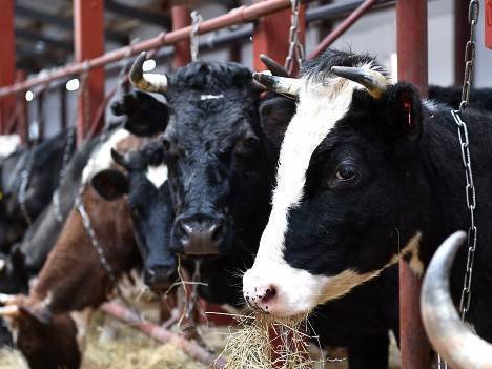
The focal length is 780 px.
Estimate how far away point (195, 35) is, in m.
3.920
